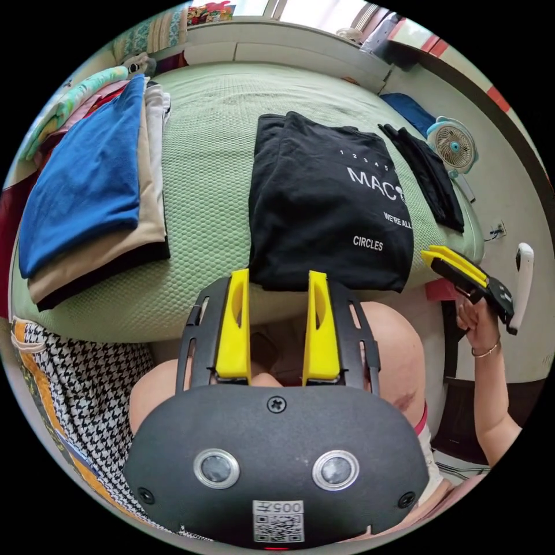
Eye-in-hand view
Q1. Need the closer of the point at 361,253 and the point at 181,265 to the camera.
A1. point at 181,265

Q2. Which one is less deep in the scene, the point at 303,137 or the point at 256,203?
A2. point at 256,203

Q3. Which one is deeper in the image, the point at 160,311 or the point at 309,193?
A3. point at 309,193

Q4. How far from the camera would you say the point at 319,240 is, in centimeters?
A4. 22.2

